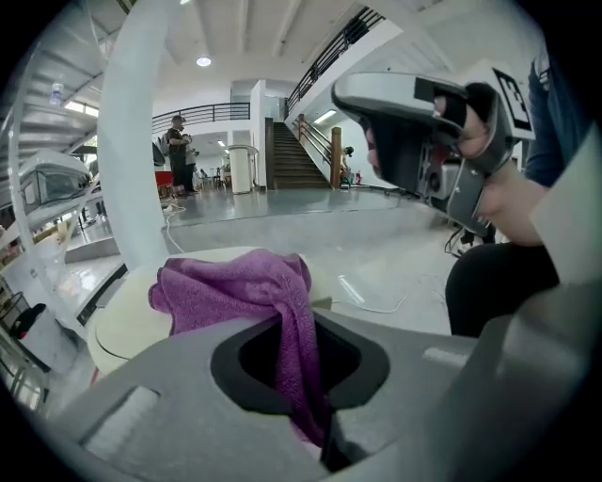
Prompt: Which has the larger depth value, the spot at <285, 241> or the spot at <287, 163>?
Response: spot at <287, 163>

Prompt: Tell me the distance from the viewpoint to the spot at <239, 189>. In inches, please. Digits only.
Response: 82.0

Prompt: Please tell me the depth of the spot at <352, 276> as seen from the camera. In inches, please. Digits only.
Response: 30.1

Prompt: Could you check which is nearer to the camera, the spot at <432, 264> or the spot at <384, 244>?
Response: spot at <432, 264>

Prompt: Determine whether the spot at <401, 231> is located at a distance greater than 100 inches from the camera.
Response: No

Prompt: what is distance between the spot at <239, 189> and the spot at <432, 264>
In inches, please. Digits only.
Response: 98.6

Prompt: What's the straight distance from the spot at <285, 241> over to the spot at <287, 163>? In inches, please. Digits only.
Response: 111.0

